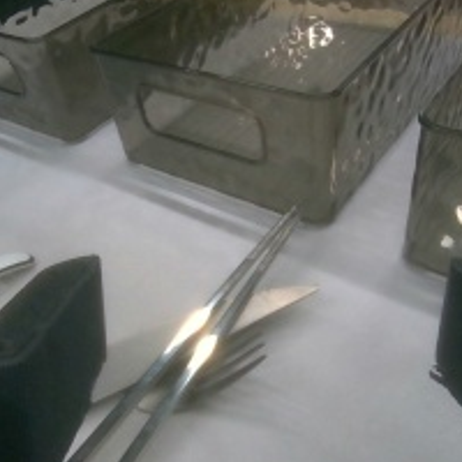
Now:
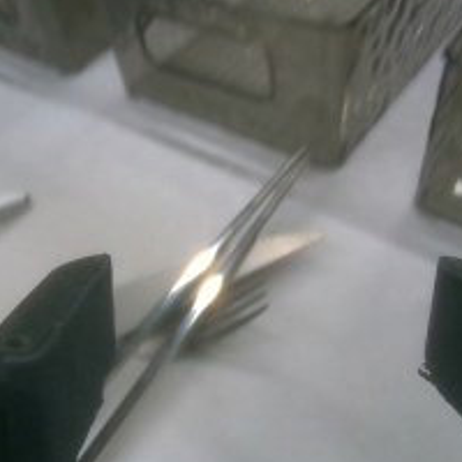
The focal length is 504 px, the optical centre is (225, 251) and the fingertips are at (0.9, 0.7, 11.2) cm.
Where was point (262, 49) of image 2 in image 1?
[253, 117]
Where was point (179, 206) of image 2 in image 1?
[177, 263]
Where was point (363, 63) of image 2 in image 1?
[348, 128]
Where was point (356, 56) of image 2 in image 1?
[342, 122]
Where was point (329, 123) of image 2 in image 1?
[318, 183]
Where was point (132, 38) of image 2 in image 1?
[133, 108]
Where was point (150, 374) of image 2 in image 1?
[151, 427]
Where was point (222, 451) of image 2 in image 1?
out of view
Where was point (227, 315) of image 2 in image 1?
[225, 367]
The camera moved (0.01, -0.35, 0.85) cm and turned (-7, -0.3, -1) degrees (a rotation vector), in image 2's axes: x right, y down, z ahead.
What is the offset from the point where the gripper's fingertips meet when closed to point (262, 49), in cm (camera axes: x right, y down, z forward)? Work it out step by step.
Match in image 1: (253, 117)
Lens distortion: small
Without the rotation = (253, 117) rotated by (7, 0.3, 1) degrees = (260, 49)
Parallax in x = 260 - 262 = -2 px, too small to triangulate
Depth by eye ≈ 22.1 cm
Right of the camera = (x - centre x) × depth / focal length = (262 - 225) × 22.1 / 504 = 1.6 cm
Down from the camera = (y - centre y) × depth / focal length = (49 - 251) × 22.1 / 504 = -8.9 cm
Offset = (right, down, depth) - fingertips = (1.6, -8.9, 22.1) - (0.9, 0.7, 11.2) = (0.7, -9.6, 10.9) cm
Would the fingertips close on that exact spot? no
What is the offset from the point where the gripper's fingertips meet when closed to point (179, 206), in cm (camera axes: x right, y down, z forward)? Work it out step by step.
Match in image 1: (177, 263)
Lens distortion: small
Without the rotation = (177, 263) rotated by (7, 0.3, 1) degrees = (180, 200)
Parallax in y = 200 - 206 = -6 px, too small to triangulate
Depth by eye ≈ 25.1 cm
Right of the camera = (x - centre x) × depth / focal length = (179 - 225) × 25.1 / 504 = -2.3 cm
Down from the camera = (y - centre y) × depth / focal length = (206 - 251) × 25.1 / 504 = -2.2 cm
Offset = (right, down, depth) - fingertips = (-2.3, -2.2, 25.1) - (0.9, 0.7, 11.2) = (-3.2, -2.9, 13.9) cm
Would the fingertips close on that exact spot? no
